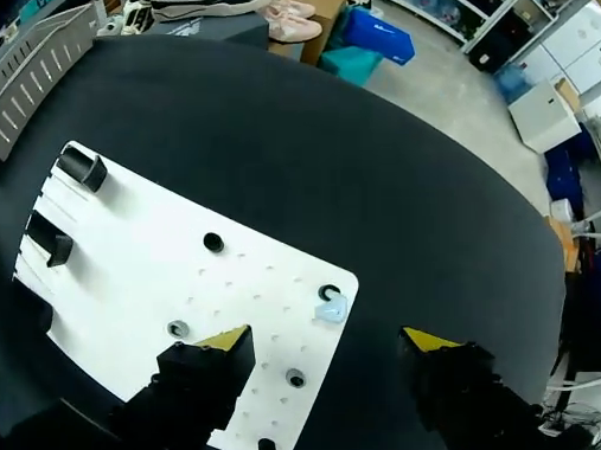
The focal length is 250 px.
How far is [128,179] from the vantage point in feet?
0.516

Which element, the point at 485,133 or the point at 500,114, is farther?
the point at 500,114

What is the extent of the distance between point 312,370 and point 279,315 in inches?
1.70

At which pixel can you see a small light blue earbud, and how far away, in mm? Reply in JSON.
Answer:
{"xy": [330, 310], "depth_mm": 126}

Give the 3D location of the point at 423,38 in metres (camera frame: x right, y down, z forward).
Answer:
(1.096, -1.807, 1.665)

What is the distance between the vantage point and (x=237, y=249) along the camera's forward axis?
158 mm

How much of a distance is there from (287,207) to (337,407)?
15.2cm

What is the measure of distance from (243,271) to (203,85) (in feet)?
0.584

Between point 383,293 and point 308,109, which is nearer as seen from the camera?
point 383,293

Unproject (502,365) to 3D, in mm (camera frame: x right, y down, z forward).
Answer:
(213, 151, 171)

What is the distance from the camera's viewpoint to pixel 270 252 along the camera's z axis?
161mm

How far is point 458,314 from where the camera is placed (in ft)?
0.586

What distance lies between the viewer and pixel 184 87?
196 mm

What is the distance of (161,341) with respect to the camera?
133mm

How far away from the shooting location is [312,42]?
750mm

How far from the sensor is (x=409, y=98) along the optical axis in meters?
1.310

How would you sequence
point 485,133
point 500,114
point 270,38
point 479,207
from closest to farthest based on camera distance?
1. point 479,207
2. point 270,38
3. point 485,133
4. point 500,114

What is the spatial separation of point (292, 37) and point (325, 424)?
0.777 metres
